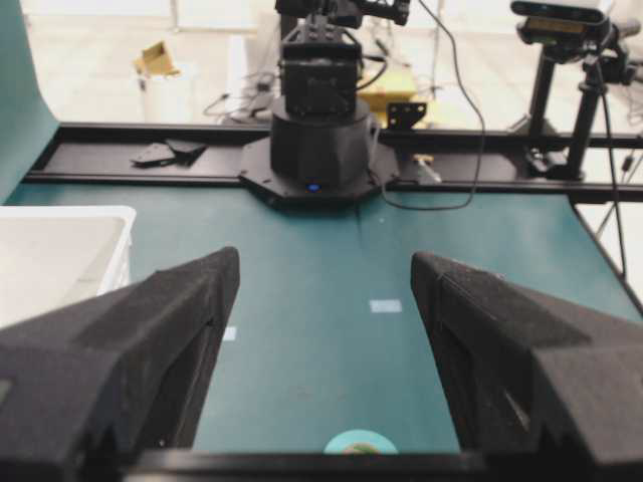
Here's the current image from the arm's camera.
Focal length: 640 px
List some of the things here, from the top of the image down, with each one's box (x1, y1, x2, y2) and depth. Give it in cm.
- white plastic bin: [138, 62, 198, 124], 242.2 cm
- white plastic bin: [0, 207, 136, 329], 52.1 cm

